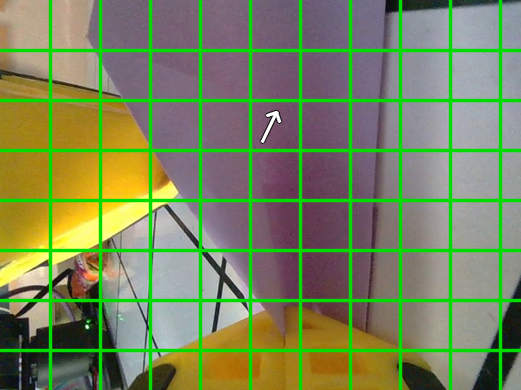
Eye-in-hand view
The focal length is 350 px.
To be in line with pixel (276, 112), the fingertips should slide 0.002 m to the left.
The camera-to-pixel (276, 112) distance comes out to 0.088 m.
